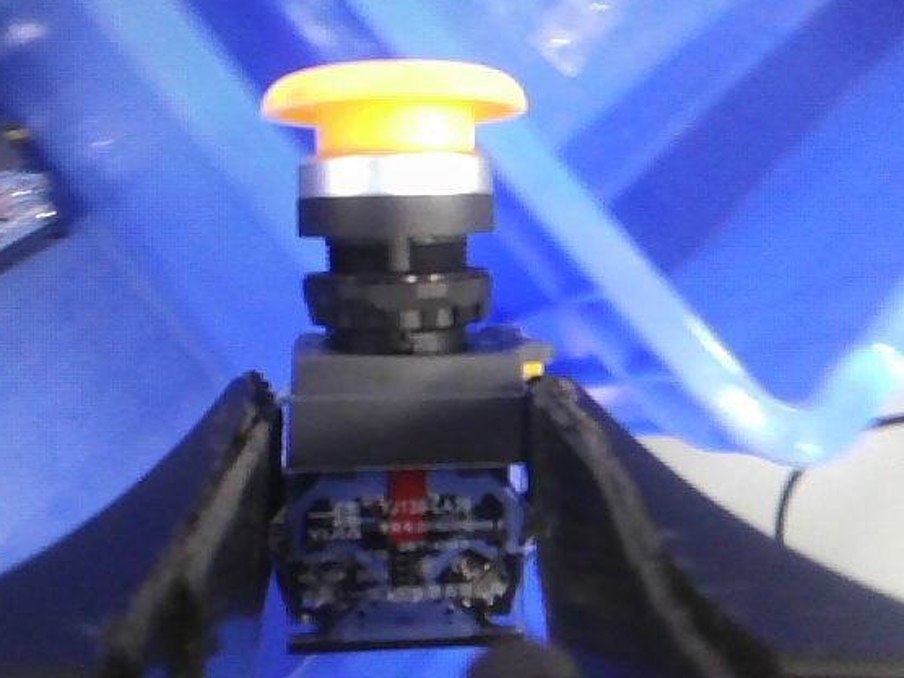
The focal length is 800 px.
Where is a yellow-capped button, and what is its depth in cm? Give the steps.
Location: (369, 108)
Opposite edges: (264, 112), (525, 100)
Span in the image = sqrt((525 - 264)^2 + (112 - 100)^2) = 261 px
Real span: about 3.6 cm
Distance from the camera = focal length * real span / span in the image = 800 * 3.6 / 261 = 11.0 cm
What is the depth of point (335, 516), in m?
0.11
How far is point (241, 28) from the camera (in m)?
0.22
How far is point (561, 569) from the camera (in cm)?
9.6
